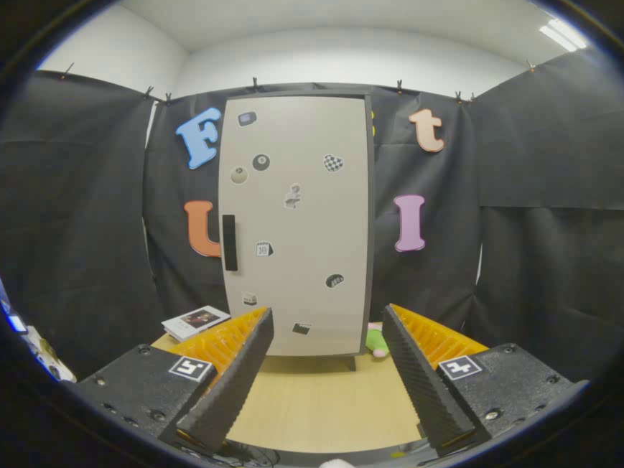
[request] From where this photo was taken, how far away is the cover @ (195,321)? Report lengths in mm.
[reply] Around 723 mm.
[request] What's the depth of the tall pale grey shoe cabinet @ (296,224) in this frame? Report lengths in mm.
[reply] Roughly 546 mm from the viewpoint.
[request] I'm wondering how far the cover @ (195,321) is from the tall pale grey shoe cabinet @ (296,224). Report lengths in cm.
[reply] It comes to 65.3 cm.
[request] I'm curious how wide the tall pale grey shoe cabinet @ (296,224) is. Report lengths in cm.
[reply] Around 38.1 cm, I'd say.
